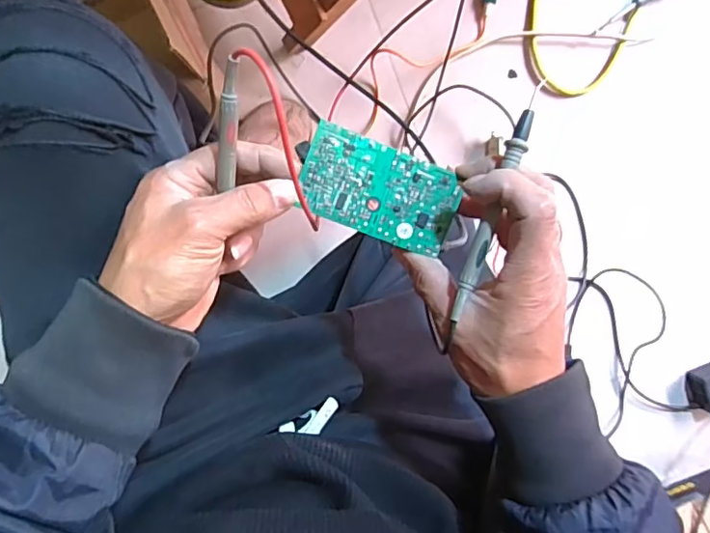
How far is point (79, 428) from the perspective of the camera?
28.7cm

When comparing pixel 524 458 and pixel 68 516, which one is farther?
pixel 524 458

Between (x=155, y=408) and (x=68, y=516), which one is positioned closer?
(x=68, y=516)

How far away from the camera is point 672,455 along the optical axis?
0.95 m

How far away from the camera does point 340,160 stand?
0.34 metres

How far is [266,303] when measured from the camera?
450 millimetres

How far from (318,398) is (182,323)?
0.477 ft

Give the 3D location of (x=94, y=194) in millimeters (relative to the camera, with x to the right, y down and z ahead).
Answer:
(-156, -43, 327)

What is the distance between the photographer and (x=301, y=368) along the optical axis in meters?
0.44

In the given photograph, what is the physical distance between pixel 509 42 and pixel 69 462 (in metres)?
0.82

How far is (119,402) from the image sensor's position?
0.30 metres

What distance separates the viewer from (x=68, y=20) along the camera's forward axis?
31.2 centimetres

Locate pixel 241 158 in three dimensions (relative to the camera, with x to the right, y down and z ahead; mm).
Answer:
(-69, -66, 334)

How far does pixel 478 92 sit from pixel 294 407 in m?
0.59

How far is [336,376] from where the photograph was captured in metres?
0.44

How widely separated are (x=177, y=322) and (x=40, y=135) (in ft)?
0.42

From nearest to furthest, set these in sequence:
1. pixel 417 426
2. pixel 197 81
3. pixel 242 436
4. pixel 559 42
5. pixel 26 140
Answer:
pixel 26 140 → pixel 242 436 → pixel 417 426 → pixel 197 81 → pixel 559 42

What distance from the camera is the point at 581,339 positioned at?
0.92 metres

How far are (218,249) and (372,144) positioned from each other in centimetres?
11.3

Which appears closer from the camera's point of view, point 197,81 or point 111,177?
point 111,177

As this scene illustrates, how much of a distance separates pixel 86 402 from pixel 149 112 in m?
0.18

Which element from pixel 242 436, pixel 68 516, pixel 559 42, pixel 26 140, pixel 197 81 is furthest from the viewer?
pixel 559 42

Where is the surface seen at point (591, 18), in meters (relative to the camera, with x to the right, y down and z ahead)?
(0.354, -0.370, 0.817)
